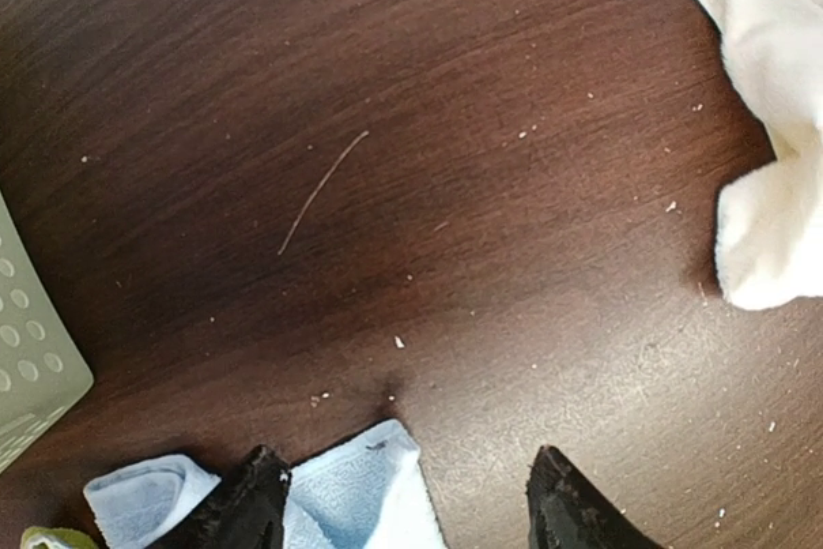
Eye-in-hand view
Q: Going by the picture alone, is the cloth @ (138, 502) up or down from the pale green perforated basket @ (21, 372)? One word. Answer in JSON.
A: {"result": "down"}
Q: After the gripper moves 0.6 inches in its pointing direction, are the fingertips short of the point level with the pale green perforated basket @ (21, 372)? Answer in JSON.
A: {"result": true}
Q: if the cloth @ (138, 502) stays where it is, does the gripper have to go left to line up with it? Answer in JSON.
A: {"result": true}
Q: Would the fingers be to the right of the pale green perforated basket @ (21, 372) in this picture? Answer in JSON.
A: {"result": true}
